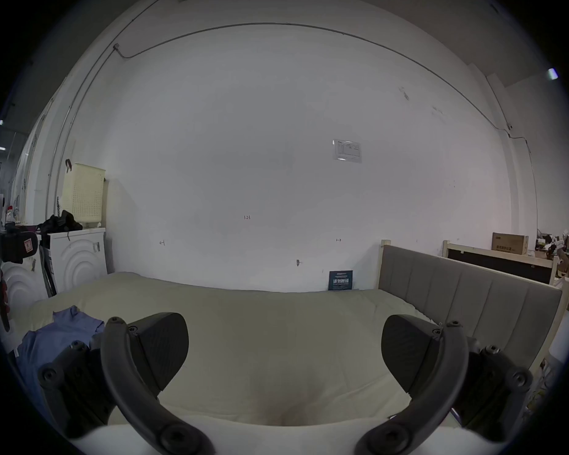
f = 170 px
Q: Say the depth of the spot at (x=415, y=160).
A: The depth is 1.166 metres.
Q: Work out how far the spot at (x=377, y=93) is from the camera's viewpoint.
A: 1.122 metres.
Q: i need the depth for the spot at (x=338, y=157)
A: Depth: 1.125 metres.
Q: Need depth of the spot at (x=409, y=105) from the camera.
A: 1.145 metres or so.
